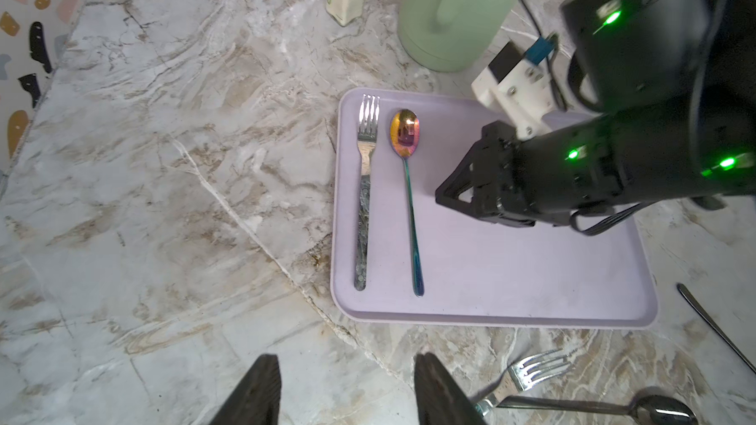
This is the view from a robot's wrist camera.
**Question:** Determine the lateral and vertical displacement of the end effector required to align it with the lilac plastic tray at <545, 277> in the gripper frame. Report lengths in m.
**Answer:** Right by 0.225 metres, then down by 0.131 metres

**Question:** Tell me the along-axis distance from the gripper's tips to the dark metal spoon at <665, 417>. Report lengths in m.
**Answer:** Roughly 0.098 metres

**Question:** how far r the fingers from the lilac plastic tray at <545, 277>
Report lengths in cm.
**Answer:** Roughly 32.5 centimetres

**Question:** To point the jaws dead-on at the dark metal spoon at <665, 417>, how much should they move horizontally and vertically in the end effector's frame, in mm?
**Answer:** Right by 314 millimetres, then down by 217 millimetres

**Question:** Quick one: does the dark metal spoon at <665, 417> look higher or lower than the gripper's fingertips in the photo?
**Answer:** Lower

